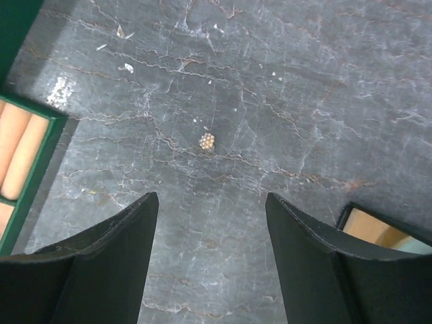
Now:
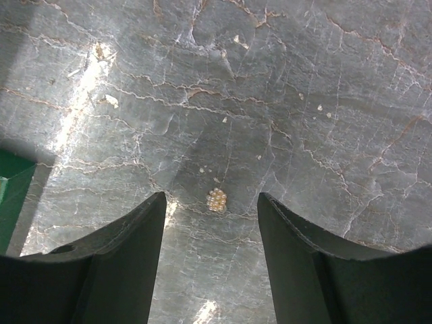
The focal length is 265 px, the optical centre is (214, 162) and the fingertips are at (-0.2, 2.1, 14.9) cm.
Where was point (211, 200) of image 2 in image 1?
[203, 141]
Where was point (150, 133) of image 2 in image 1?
[156, 92]
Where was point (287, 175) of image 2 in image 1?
[256, 123]
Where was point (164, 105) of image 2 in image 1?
[167, 71]
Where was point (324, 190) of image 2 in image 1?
[282, 134]
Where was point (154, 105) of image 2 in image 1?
[160, 71]
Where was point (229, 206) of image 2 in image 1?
[216, 148]
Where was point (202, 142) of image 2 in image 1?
[194, 98]
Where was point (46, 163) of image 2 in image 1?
[76, 117]
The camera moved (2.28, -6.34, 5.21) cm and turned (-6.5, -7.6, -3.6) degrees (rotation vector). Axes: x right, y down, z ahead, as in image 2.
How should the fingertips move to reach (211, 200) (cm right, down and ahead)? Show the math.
In image 1: (203, 141)
Lens distortion: small
Corrected for the turn = (203, 141) rotated by (6.5, 7.6, 3.6) degrees = (241, 111)
Shift in y = 111 − 200 = -89 px
Pixels from centre = 111 − 162 = -51 px
Depth = (focal length × move down − pixels from centre × move ahead) ÷ shift = (265 × (-6.34) − (-51) × 5.21) ÷ (-89) = (-1680.1 − (-265.71)) ÷ (-89) = -1414.39 ÷ (-89) = 15.9 cm
Right of the camera = (x − centre x) × depth ÷ focal length = (211 − 214) × 15.9 ÷ 265 = -0.2 cm
Down from the camera = (y − centre y) × depth ÷ focal length = (200 − 162) × 15.9 ÷ 265 = 2.3 cm
From the fingertips = (right, down, depth) − fingertips = (-0.2, 2.3, 15.9) − (-0.2, 2.1, 14.9) = (0.0, 0.2, 1.0) cm
Between the fingers? yes
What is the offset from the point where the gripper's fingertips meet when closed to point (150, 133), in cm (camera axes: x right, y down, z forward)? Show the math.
In image 1: (156, 92)
Lens distortion: small
Corrected for the turn = (156, 92) rotated by (6.5, 7.6, 3.6) degrees = (196, 58)
Shift in y = 58 − 133 = -75 px
Pixels from centre = 58 − 162 = -104 px
Depth = (focal length × move down − pixels from centre × move ahead) ÷ shift = (265 × (-6.34) − (-104) × 5.21) ÷ (-75) = (-1680.1 − (-541.84)) ÷ (-75) = -1138.26 ÷ (-75) = 15.2 cm
Right of the camera = (x − centre x) × depth ÷ focal length = (150 − 214) × 15.2 ÷ 265 = -3.7 cm
Down from the camera = (y − centre y) × depth ÷ focal length = (133 − 162) × 15.2 ÷ 265 = -1.7 cm
From the fingertips = (right, down, depth) − fingertips = (-3.7, -1.7, 15.2) − (-0.2, 2.1, 14.9) = (-3.5, -3.8, 0.3) cm
Between the fingers? no
